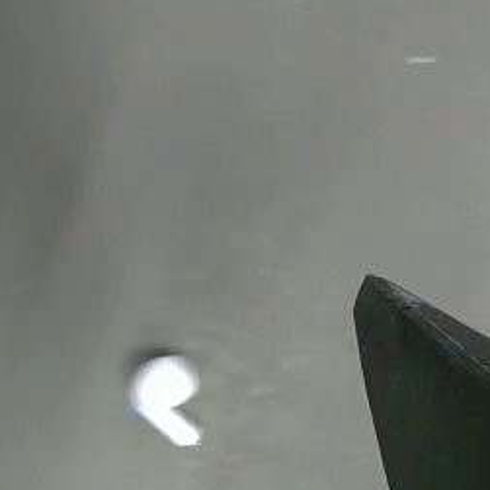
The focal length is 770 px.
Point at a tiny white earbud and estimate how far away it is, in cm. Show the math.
Pixel: (164, 385)
Edges: (132, 402), (186, 400)
Span in pixels = sqrt((186 - 132)^2 + (402 - 400)^2) = 54 px
Physical span: about 1.7 cm
Depth = focal length * physical span / span in pixels = 770 * 1.7 / 54 = 24.2 cm
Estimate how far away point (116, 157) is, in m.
0.23
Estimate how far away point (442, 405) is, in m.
0.11
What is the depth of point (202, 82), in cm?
23.8
